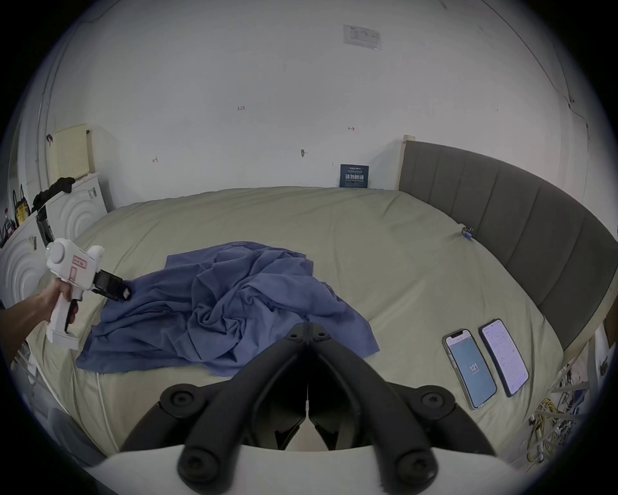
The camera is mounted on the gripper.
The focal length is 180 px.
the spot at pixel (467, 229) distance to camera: 439 millimetres
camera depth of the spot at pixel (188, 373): 181 millimetres
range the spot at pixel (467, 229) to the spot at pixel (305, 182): 858 millimetres
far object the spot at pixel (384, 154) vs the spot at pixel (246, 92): the spot at pixel (384, 154)
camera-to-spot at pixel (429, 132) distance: 859 millimetres
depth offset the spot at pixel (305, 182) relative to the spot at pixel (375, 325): 764 millimetres
